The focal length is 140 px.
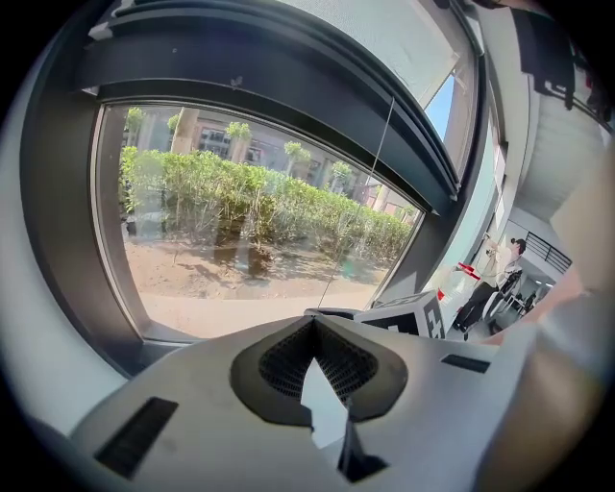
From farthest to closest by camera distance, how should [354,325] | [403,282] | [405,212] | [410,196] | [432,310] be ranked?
[403,282], [405,212], [410,196], [432,310], [354,325]

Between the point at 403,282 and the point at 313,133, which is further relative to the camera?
the point at 403,282

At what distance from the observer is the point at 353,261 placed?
1.627 feet

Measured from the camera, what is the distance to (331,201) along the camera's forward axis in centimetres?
34.7

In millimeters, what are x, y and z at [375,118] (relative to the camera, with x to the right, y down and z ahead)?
(87, -170, 148)

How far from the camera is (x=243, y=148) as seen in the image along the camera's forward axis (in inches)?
8.82

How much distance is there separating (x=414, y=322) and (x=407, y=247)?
1.628ft

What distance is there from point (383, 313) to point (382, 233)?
0.406 m

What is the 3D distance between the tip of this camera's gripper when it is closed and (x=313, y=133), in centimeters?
22.0

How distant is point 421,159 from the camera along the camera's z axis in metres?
0.216

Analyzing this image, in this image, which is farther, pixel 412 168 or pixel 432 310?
pixel 412 168

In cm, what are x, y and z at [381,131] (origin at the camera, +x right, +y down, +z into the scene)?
(10.0, -16.2, 16.2)

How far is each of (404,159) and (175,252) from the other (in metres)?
0.528

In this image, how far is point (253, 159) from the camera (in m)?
0.242

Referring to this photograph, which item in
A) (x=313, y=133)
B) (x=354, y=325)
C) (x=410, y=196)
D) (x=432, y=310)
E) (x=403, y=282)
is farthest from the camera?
(x=403, y=282)

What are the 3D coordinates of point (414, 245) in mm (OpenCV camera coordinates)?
(392, 0, 478)

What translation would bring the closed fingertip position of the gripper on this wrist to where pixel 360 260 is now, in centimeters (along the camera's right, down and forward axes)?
(17.4, 0.2, 39.5)

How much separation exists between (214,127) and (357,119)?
9.08 inches

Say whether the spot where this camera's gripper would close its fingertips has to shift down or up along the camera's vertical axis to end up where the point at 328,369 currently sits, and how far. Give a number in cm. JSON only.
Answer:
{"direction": "down", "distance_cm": 3.0}

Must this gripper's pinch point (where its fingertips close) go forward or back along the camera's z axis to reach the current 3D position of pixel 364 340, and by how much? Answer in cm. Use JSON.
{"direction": "back", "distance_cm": 4.6}

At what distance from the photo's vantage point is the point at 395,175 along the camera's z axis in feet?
0.819

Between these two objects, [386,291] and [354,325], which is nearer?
[354,325]

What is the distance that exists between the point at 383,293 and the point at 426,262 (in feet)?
0.754

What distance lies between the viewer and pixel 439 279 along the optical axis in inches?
32.81

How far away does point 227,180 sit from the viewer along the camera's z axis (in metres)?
0.250

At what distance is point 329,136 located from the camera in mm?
177

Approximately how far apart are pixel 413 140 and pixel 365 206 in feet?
0.692
